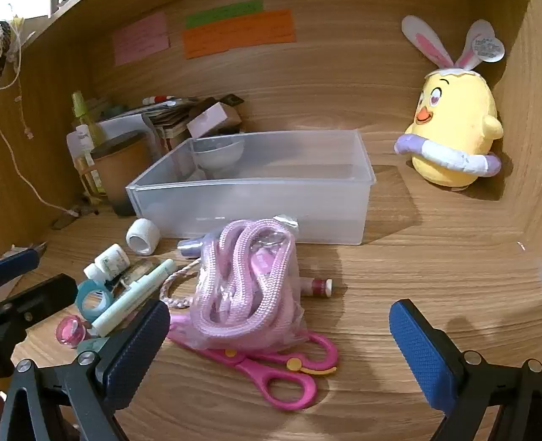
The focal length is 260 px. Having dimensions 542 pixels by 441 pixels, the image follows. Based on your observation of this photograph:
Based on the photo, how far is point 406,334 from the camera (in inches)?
3.34

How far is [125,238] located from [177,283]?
139 mm

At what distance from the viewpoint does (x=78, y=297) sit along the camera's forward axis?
0.185 metres

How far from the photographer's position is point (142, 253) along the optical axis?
0.916 feet

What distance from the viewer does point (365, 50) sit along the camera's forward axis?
0.346 meters

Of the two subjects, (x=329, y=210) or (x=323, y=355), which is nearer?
(x=323, y=355)

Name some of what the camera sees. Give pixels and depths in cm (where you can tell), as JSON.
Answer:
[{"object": "wooden desk", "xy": [432, 253], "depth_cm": 22.7}, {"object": "clear bag", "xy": [248, 287]}, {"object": "clear plastic rectangular bin", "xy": [250, 206]}]

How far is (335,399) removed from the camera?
0.133 metres

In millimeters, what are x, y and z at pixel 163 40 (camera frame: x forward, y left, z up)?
(391, 213, 354)

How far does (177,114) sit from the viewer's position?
394mm

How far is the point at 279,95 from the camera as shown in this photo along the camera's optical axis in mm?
426

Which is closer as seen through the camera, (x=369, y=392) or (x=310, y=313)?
(x=369, y=392)

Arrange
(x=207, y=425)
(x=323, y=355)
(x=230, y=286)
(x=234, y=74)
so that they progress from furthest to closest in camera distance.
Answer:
1. (x=234, y=74)
2. (x=230, y=286)
3. (x=323, y=355)
4. (x=207, y=425)

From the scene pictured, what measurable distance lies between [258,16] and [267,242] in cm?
39.2

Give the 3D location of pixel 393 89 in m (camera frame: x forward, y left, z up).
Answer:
(0.372, -0.209, 0.228)

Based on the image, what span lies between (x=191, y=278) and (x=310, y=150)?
0.235m

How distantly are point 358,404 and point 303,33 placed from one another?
1.591ft

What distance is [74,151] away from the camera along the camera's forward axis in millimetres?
382
